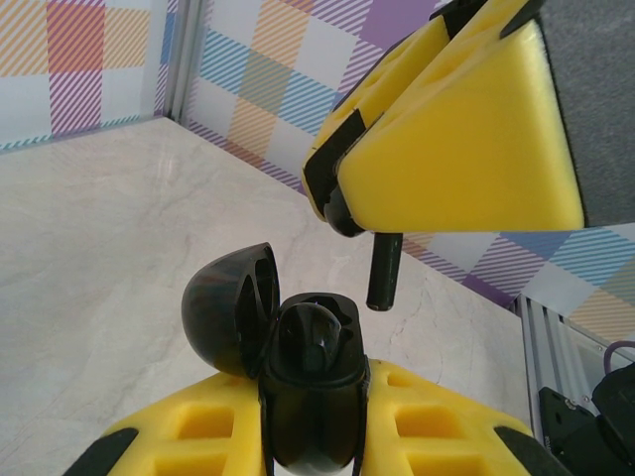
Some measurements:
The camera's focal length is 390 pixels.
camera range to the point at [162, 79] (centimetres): 72.4
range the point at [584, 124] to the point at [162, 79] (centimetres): 78.8
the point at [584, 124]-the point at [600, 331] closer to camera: point at [584, 124]
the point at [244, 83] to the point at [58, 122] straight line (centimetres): 31.2
